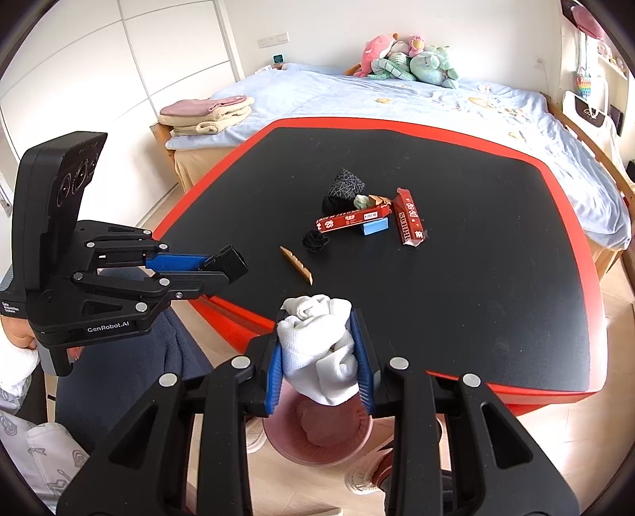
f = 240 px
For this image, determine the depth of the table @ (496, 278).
218 mm, roughly.
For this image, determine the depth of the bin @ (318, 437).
493 mm, roughly.
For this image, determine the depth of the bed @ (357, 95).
867 mm, roughly.
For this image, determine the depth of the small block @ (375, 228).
283 mm, roughly.
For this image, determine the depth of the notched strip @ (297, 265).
262 mm, roughly.
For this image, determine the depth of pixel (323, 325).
98 mm, roughly.
